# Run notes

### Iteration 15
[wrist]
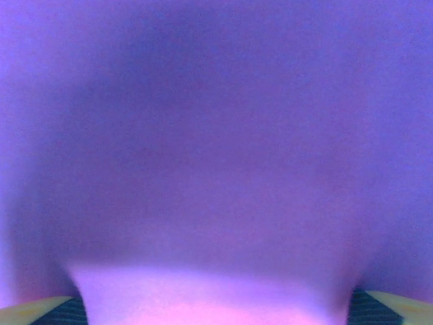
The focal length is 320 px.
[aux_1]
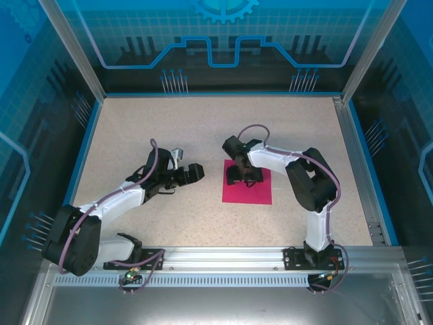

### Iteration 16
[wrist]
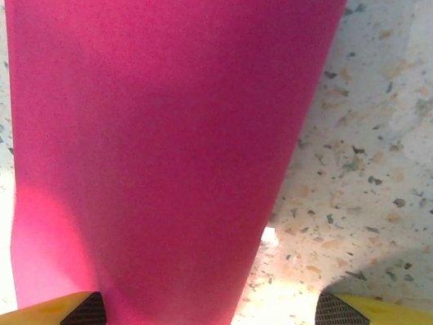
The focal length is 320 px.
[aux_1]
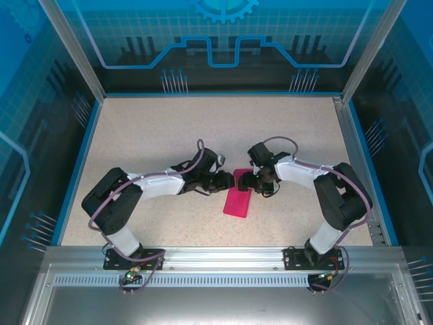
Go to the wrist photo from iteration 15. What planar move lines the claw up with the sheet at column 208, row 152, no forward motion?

0.2 centimeters to the left, 4.6 centimeters up

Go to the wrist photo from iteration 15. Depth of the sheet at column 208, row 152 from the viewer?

7.7 centimeters

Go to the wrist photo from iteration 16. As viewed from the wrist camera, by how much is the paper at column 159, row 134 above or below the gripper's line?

4.9 centimeters up

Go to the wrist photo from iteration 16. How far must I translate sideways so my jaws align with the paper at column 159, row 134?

1.4 centimeters to the left

